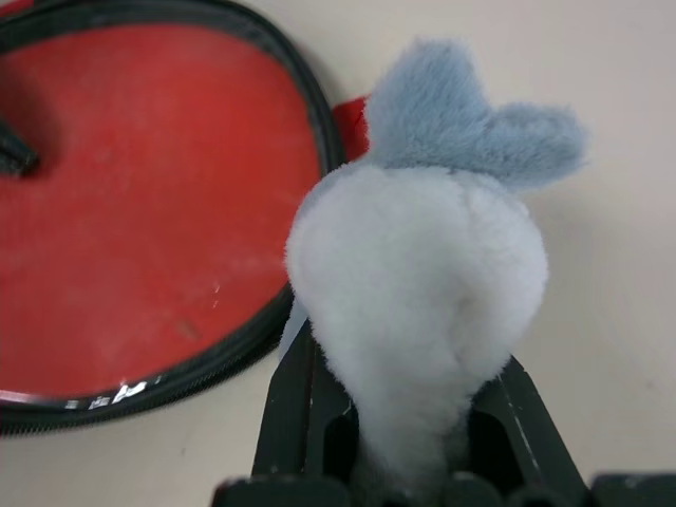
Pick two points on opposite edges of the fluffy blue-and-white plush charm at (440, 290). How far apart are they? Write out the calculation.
Real span ≈ 4.1 cm
Opposite edges: (294, 221), (525, 330)
Span in pixels = √((525 - 294)² + (330 - 221)²) = 255 px
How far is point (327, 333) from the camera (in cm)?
6.3
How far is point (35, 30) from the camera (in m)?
0.19
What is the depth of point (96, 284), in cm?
16.6
